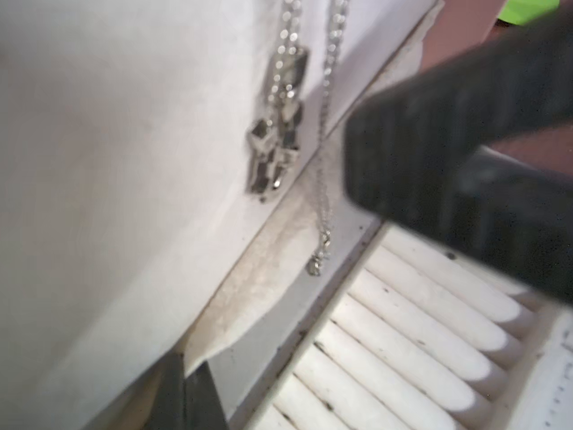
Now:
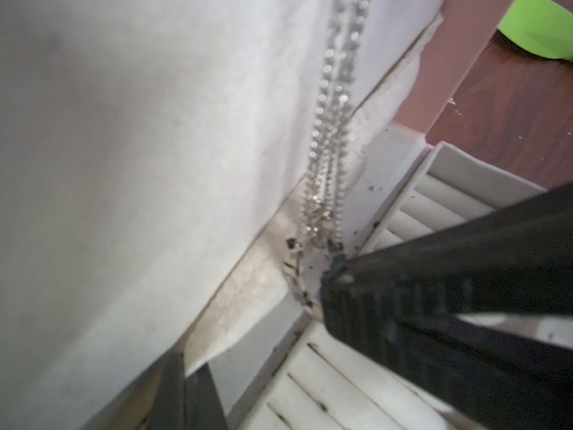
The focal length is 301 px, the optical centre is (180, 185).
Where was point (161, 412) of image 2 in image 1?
on the gripper
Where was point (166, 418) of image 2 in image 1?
on the gripper
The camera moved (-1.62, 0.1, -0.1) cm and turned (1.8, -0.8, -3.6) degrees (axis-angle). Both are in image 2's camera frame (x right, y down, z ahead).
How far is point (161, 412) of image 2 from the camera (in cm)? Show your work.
Same point in image 1: it moves with the camera, so can't triangulate
Depth by eye ≈ 6.8 cm
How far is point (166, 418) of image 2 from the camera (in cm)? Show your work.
Same point in image 1: it moves with the camera, so can't triangulate
Depth by eye ≈ 6.7 cm
